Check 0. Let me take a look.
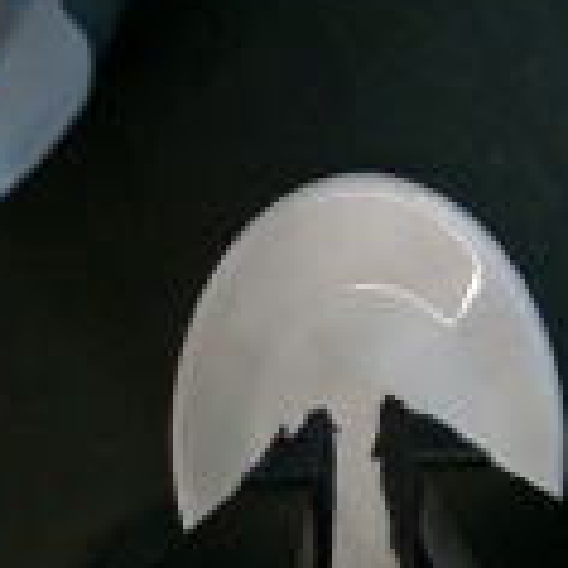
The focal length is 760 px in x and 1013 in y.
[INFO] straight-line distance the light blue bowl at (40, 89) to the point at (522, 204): 11.9 cm.
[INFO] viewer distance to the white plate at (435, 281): 19.1 cm.
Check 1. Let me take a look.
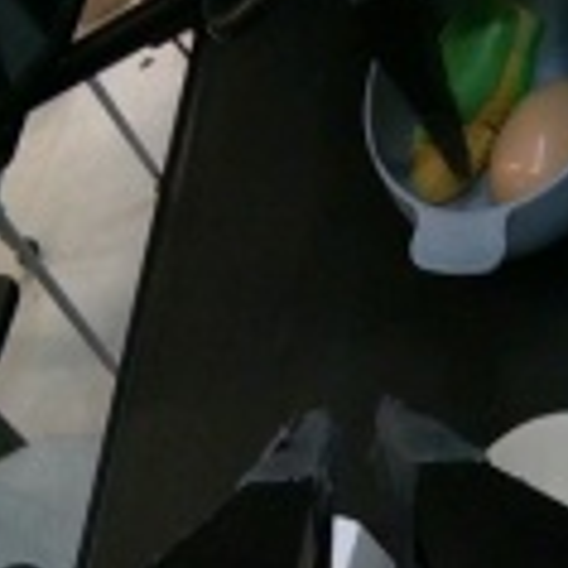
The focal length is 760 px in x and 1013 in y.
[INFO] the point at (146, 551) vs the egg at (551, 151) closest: The egg at (551, 151).
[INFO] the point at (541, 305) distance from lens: 34.7 cm.
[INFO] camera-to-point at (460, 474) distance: 10.9 cm.
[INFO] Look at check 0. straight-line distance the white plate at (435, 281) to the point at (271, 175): 5.4 cm.
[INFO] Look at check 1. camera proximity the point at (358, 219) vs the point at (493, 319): The point at (493, 319).
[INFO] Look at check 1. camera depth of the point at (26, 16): 76.7 cm.
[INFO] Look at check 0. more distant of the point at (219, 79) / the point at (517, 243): The point at (219, 79).
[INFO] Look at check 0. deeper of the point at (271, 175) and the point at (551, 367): The point at (271, 175).
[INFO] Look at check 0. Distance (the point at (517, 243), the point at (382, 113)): 4.5 cm.
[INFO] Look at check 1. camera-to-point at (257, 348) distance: 44.3 cm.
